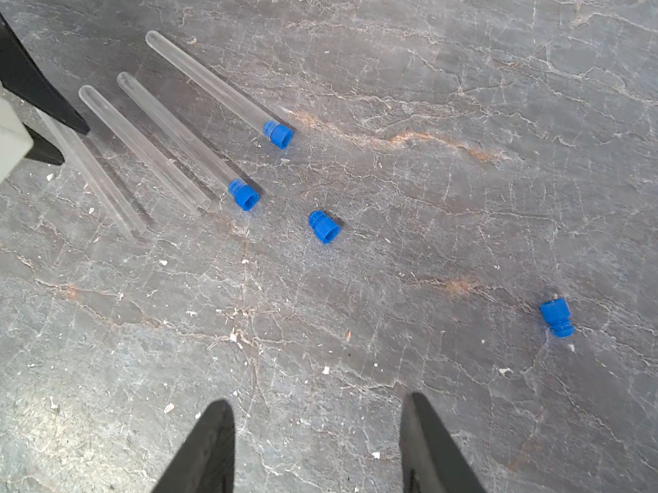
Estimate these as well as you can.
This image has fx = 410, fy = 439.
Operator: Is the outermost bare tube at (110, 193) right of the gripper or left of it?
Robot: left
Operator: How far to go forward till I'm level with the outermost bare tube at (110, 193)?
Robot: 8.5 inches
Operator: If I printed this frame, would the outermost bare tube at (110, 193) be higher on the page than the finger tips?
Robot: yes
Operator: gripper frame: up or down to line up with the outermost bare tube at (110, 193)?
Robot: down
